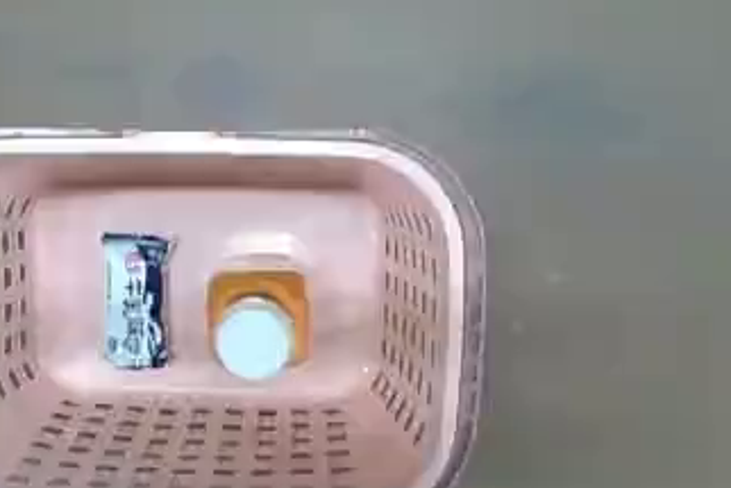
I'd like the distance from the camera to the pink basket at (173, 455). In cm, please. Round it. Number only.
52

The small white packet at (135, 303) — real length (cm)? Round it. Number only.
9

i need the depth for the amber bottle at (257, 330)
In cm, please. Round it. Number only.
44

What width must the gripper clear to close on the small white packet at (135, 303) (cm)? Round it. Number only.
4

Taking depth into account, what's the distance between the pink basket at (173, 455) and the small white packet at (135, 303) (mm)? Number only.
111

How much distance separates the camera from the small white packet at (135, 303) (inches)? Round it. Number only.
23

